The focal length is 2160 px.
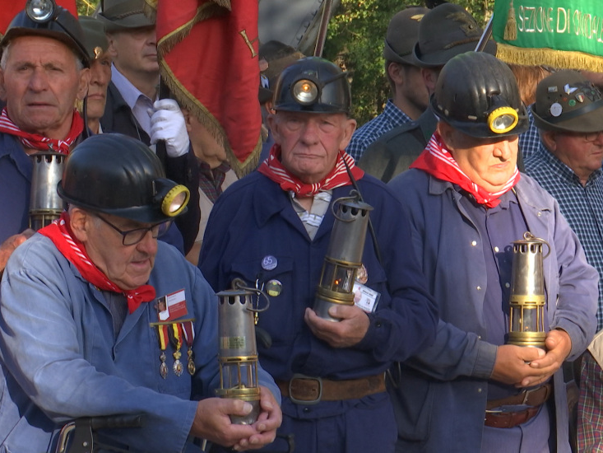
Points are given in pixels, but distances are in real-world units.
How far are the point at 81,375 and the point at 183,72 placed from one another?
3.79 metres

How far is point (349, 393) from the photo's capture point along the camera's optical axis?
9079 millimetres

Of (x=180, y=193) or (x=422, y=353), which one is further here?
(x=422, y=353)

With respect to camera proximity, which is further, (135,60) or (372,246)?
(135,60)

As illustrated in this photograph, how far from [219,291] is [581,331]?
245cm

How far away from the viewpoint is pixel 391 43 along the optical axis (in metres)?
14.4

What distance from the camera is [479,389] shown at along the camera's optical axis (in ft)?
32.4

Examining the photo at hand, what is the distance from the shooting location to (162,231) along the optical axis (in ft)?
30.4

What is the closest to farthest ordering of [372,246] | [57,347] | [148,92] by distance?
1. [57,347]
2. [372,246]
3. [148,92]

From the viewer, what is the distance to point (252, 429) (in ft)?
24.2

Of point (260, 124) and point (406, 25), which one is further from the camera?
point (406, 25)

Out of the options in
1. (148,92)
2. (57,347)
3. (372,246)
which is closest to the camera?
(57,347)

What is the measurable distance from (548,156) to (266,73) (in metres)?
3.60

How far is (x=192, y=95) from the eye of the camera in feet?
35.0

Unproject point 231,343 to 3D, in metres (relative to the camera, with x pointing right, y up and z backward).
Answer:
(-0.24, -0.41, -7.57)

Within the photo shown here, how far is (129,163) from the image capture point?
292 inches

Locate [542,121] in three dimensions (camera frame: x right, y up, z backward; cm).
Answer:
(142, 62, -1277)

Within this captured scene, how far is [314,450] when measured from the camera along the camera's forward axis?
888 cm

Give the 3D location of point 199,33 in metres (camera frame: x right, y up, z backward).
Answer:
(-0.50, 0.95, -10.71)

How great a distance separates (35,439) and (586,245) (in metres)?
5.56

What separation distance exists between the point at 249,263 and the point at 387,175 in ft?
10.6

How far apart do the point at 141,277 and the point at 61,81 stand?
2.48 meters

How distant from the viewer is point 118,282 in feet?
25.0
